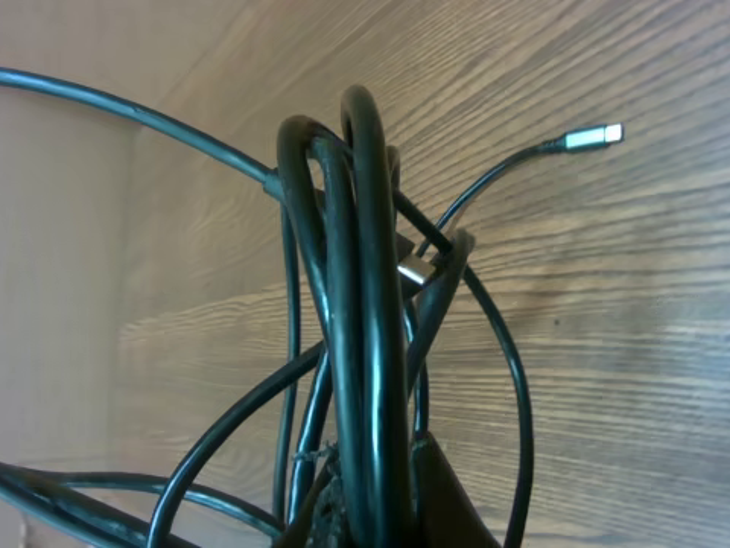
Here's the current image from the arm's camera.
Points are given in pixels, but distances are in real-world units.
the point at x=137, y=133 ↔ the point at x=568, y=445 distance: 0.982 m
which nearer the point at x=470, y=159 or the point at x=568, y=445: the point at x=568, y=445
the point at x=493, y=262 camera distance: 0.297 m
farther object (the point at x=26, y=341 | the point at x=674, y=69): the point at x=26, y=341
